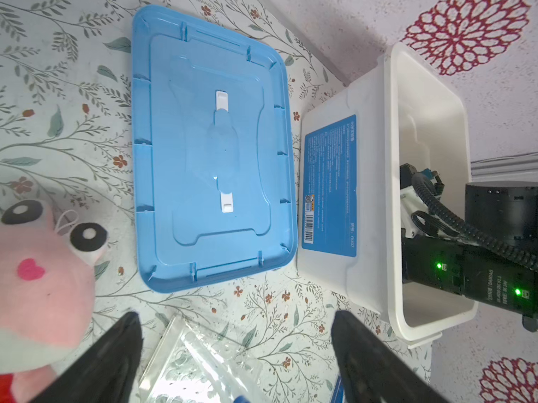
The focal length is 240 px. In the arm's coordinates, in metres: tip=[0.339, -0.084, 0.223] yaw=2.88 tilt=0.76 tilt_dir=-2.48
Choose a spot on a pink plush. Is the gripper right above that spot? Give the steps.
Pink plush: at (7, 302)
Spot straight below the gripper: (145, 254)
Offset right in the picture ≈ -0.100 m
Offset up in the picture ≈ -0.012 m
Picture right, in the arm's axes = (cos(yaw), sin(yaw)) = (cos(2.88), sin(2.88)) = (-0.966, 0.259)
Picture up, in the arm's axes = (-sin(yaw), cos(yaw)) = (-0.259, -0.966)
Move = offset right * picture right + offset up * picture up = -0.100 * (-0.966, 0.259) + (-0.012) * (-0.259, -0.966) = (0.100, -0.014) m
New position = tip + move = (0.339, -0.084) + (0.100, -0.014) = (0.439, -0.098) m
Length of the move = sqrt(0.100^2 + (-0.014)^2) = 0.101 m
Lined up (within 0.02 m)? 0.101 >= 0.02, so no
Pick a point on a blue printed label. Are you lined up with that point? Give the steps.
Blue printed label: at (329, 146)
Spot straight below the gripper: (145, 254)
Offset right in the picture ≈ 0.247 m
Offset up in the picture ≈ 0.142 m
Picture right, in the arm's axes = (cos(yaw), sin(yaw)) = (cos(2.88), sin(2.88)) = (-0.966, 0.259)
Picture up, in the arm's axes = (-sin(yaw), cos(yaw)) = (-0.259, -0.966)
Move = offset right * picture right + offset up * picture up = 0.247 * (-0.966, 0.259) + 0.142 * (-0.259, -0.966) = (-0.275, -0.073) m
New position = tip + move = (0.339, -0.084) + (-0.275, -0.073) = (0.064, -0.157) m
Length of the move = sqrt((-0.275)^2 + (-0.073)^2) = 0.285 m
Lined up (within 0.02 m)? 0.285 >= 0.02, so no
